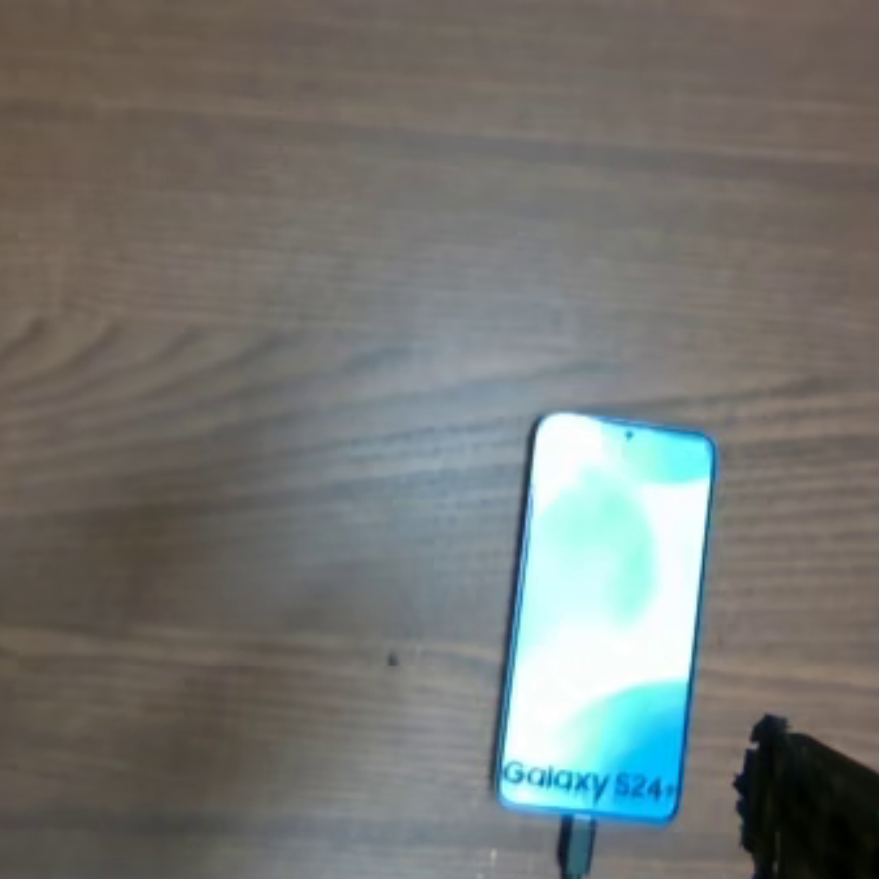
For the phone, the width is 73mm.
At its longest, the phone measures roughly 157mm.
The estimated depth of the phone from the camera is 336mm.
